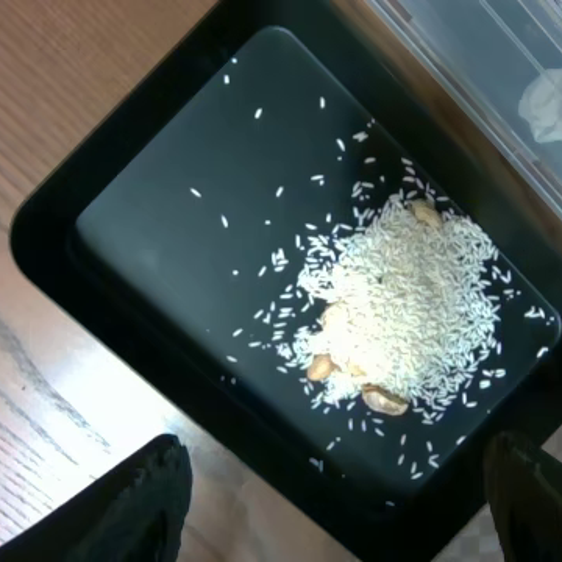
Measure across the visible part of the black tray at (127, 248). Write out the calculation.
Actual size ≈ 20.1 cm
Edge pixels: (192, 417), (453, 145)
Apparent size = sqrt((453 - 192)^2 + (417 - 145)^2) = 377 px
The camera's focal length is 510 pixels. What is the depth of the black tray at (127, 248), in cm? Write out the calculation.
Depth = focal length * actual size / apparent size = 510 * 20.1 / 377 = 27.2 cm
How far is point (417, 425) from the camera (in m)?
0.302
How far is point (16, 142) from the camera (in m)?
0.262
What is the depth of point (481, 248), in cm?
29.6
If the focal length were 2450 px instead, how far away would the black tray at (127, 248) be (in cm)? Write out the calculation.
Depth = focal length * actual size / apparent size = 2450 * 20.1 / 377 = 130.6 cm
